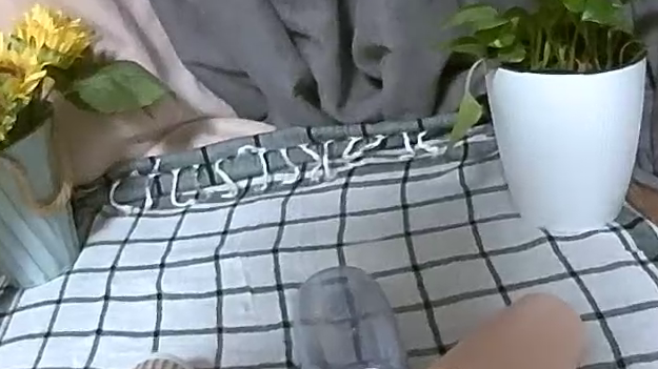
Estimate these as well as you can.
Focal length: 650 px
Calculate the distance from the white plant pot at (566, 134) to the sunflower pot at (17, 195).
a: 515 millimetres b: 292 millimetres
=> a
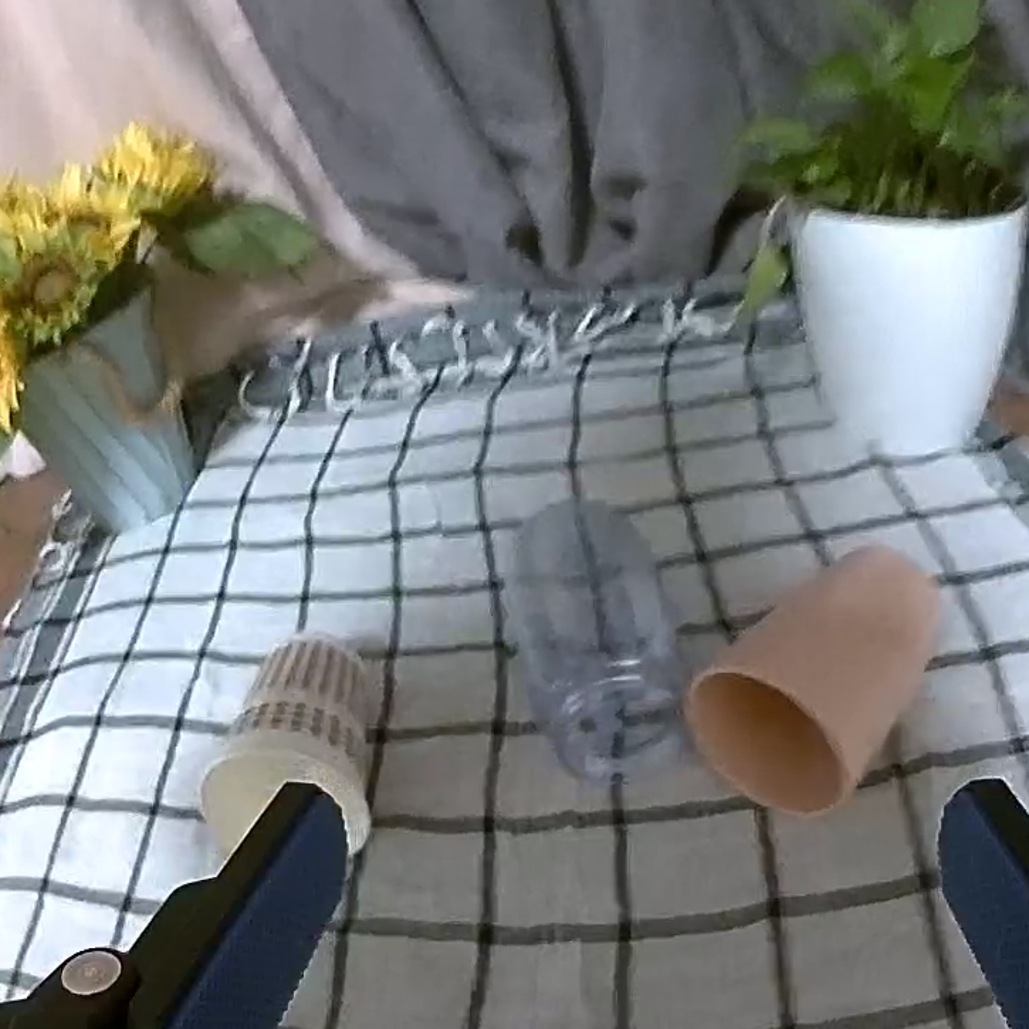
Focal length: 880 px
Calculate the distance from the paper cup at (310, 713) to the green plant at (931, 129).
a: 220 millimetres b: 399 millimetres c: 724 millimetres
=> b
